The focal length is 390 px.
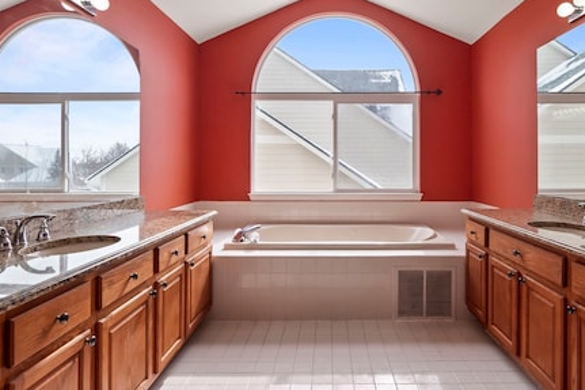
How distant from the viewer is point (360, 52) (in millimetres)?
3839

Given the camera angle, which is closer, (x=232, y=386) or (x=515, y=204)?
(x=232, y=386)

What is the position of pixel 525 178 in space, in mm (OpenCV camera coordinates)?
(1743, -121, 2753)

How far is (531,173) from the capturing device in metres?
2.68

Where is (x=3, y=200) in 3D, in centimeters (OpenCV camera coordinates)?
(-119, 1, 181)

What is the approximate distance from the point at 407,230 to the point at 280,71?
2007mm

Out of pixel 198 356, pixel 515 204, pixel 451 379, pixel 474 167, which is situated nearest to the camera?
pixel 451 379

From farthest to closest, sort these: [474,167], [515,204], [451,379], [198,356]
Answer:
1. [474,167]
2. [515,204]
3. [198,356]
4. [451,379]

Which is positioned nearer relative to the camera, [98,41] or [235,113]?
[98,41]

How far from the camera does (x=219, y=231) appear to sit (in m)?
3.78

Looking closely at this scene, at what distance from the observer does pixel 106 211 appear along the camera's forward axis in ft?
8.15

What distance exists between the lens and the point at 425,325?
2682 mm

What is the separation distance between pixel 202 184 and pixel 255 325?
65.8 inches

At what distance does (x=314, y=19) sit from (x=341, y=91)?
788 millimetres

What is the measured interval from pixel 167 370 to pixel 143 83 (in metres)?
1.91

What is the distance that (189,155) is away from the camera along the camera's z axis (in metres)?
3.80

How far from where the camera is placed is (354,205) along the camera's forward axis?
3829mm

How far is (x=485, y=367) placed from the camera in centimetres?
213

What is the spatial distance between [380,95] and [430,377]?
2606 millimetres

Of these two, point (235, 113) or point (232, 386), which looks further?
point (235, 113)

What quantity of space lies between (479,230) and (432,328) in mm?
735

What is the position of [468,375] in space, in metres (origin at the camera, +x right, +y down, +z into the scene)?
(0.93, 0.94, 2.06)

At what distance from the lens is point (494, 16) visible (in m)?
3.05
